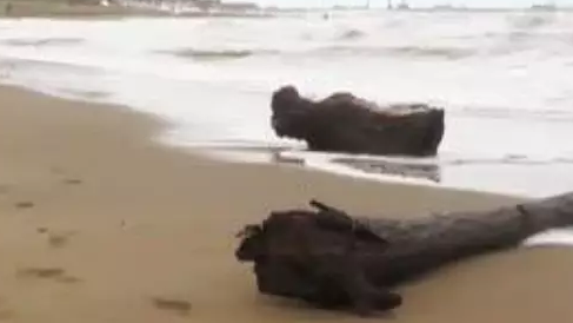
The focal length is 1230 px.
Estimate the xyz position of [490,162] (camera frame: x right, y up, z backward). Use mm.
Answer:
(1480, -5, -8880)

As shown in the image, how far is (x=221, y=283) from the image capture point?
4456 millimetres

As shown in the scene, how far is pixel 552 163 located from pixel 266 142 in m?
2.41

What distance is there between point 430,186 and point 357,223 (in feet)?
10.5

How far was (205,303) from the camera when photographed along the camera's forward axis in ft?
13.6

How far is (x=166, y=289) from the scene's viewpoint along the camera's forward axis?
4345mm

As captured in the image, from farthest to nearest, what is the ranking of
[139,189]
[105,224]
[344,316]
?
[139,189]
[105,224]
[344,316]

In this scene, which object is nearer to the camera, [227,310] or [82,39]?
[227,310]

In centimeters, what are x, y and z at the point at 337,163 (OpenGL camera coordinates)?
(36, -1, -873)

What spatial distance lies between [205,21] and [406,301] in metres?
66.9

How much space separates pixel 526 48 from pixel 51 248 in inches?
955

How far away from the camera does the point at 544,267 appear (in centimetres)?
497

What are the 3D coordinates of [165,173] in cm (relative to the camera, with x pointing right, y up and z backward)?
(-73, -7, -752)

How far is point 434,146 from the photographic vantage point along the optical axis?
937cm

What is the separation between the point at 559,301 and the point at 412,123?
4957 millimetres

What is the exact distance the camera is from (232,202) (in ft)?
21.3

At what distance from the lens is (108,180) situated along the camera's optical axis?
23.4 feet

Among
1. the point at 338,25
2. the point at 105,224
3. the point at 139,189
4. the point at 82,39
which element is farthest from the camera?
the point at 338,25

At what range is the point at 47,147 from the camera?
875 centimetres

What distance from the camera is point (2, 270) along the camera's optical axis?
4.50 meters

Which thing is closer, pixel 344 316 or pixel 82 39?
pixel 344 316

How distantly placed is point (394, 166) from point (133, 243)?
3.68 m

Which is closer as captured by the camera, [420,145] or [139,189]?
[139,189]
